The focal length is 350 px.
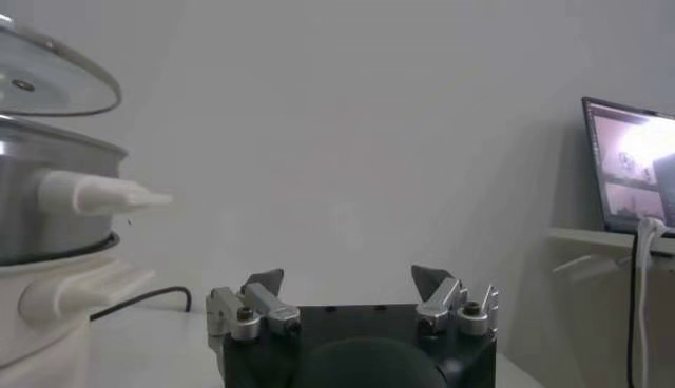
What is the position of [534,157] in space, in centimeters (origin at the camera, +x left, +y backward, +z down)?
(-38.8, -69.0, -8.5)

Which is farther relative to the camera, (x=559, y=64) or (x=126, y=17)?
(x=559, y=64)

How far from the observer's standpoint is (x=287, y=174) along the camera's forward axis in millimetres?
599

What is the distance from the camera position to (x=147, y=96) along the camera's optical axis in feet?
1.84

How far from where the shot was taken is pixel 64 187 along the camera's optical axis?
0.19 m

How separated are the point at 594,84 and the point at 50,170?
34.68 inches

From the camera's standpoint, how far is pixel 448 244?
0.66 metres

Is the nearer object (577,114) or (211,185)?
(211,185)

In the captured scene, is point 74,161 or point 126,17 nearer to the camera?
point 74,161

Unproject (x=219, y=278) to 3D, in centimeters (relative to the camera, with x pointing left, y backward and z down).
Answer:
(19.9, -57.6, 13.0)

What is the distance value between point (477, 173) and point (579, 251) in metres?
0.22

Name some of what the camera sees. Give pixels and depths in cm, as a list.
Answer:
- laptop [631,158]: 65.8 cm

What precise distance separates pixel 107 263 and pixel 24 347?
0.06 metres

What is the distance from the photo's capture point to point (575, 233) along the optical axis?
592mm

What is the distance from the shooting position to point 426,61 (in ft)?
2.12

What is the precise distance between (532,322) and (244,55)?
74.2 cm

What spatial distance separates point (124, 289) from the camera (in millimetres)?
224

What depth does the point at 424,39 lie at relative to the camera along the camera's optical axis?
64.4 centimetres
